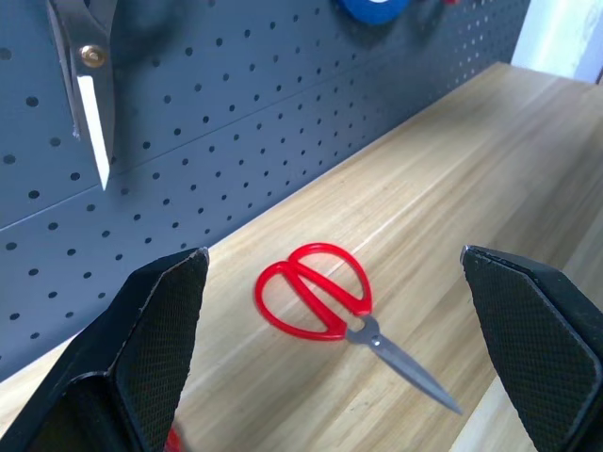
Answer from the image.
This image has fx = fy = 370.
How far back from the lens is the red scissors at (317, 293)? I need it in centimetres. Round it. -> 29 cm or so.
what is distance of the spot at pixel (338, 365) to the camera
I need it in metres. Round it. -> The camera is 0.25 m from the spot at pixel (338, 365).
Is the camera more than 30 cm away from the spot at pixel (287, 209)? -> Yes.
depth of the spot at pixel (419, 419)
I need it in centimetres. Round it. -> It's 22 cm away.
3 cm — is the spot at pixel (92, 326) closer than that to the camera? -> No.
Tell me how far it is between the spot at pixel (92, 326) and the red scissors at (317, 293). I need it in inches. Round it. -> My estimate is 9 in.
